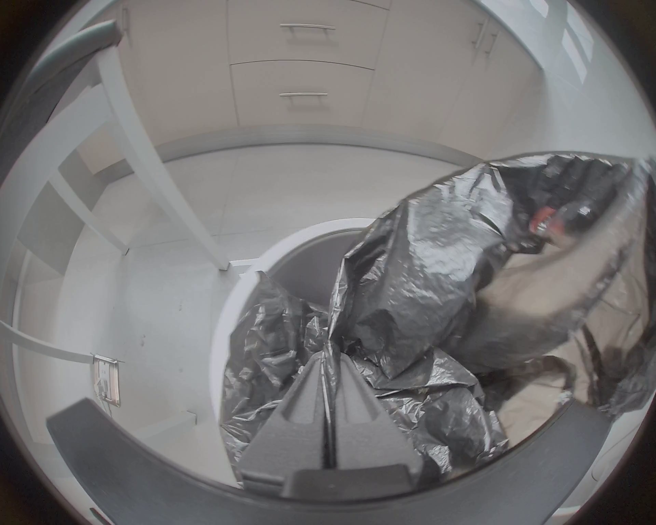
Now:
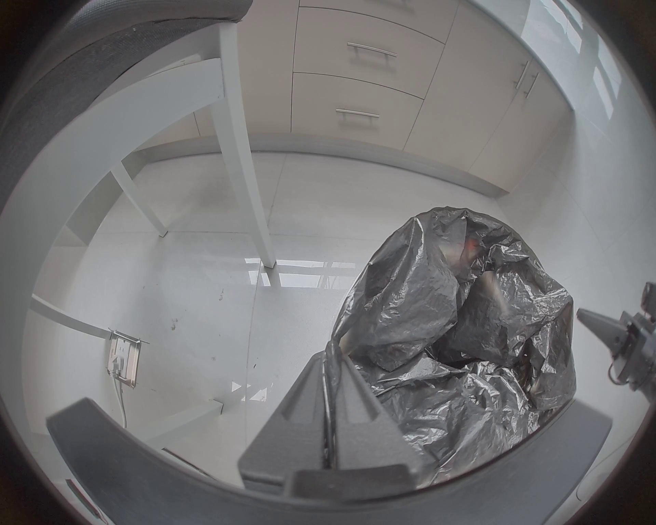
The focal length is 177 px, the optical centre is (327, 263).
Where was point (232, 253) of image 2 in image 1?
[187, 260]
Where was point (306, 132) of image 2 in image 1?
[255, 123]
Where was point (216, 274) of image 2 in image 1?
[174, 285]
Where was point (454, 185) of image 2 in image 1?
[423, 157]
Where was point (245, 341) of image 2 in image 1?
[207, 350]
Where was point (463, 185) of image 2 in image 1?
[433, 157]
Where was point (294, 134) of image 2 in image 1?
[243, 128]
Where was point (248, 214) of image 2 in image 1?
[177, 219]
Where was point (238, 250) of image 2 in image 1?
[193, 257]
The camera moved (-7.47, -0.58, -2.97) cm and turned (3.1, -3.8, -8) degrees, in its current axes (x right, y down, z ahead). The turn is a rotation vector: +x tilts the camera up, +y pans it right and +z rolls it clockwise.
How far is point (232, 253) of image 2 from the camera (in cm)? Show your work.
Match in image 1: (187, 260)
Lens distortion: too large to triangulate
Depth by eye ≈ 42.4 cm
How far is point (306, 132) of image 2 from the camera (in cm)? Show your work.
Match in image 1: (255, 123)
Lens distortion: too large to triangulate
Depth by eye ≈ 57.1 cm
